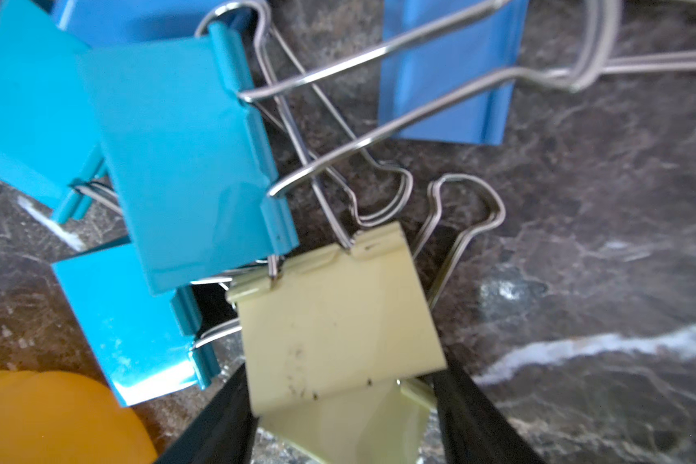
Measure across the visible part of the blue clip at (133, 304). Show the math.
True size ≈ 5.1 cm
Endpoints: (105, 245), (175, 390)
Size in pixels = sqrt((175 - 105)^2 + (390 - 245)^2) = 161 px
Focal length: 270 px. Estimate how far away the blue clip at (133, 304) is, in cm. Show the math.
Distance = focal length * true size / size in pixels = 270 * 5.1 / 161 = 8.6 cm
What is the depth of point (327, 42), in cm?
7.7
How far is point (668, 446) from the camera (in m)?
0.090
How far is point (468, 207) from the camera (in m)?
0.082
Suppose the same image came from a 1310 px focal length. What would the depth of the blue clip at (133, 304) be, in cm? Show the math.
Distance = focal length * true size / size in pixels = 1310 * 5.1 / 161 = 41.5 cm
